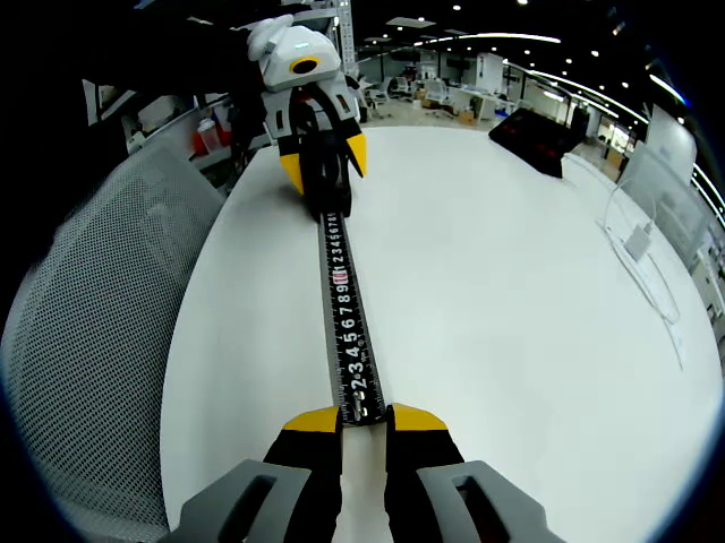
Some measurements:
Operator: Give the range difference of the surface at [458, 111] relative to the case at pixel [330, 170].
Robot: 2.63 m
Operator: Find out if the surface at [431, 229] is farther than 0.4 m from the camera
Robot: no
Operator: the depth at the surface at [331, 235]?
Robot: 0.22 m
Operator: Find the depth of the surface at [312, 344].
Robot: 0.16 m
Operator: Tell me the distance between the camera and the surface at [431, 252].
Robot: 0.21 m
